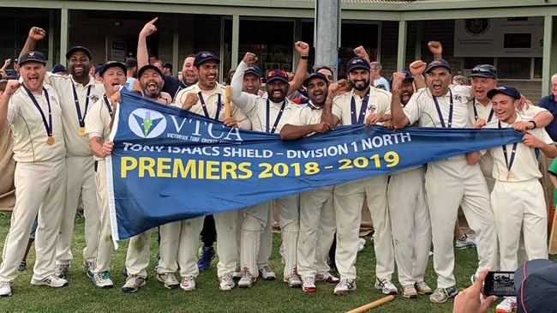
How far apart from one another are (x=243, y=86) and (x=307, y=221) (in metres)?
1.56

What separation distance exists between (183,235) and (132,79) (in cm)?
318

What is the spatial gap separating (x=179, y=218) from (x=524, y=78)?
44.6 feet

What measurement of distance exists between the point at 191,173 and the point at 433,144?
228cm

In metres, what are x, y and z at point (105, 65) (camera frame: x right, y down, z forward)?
(-1.68, -0.88, 6.58)

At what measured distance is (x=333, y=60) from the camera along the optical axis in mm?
9914

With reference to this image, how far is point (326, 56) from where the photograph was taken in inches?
389

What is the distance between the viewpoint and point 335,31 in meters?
9.99

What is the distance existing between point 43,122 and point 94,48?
42.3 ft

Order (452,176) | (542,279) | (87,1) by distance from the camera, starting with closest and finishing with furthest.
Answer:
(542,279) → (452,176) → (87,1)

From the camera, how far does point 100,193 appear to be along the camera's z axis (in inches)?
257

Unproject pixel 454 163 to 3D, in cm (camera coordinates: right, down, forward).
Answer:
(163, 6, 628)

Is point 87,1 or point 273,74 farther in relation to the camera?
point 87,1

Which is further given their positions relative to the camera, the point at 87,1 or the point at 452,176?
the point at 87,1

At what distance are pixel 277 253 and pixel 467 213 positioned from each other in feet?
8.68

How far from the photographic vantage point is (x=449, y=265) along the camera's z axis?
6359mm

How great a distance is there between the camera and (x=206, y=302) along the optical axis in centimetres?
623

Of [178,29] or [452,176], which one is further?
[178,29]

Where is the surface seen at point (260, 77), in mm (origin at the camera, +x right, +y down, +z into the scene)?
(-195, -833, 7168)

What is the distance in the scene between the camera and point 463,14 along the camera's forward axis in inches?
640

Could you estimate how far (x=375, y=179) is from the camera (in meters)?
6.50

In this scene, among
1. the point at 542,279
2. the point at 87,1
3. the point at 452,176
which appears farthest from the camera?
the point at 87,1

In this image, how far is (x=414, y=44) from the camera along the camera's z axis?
1869 centimetres
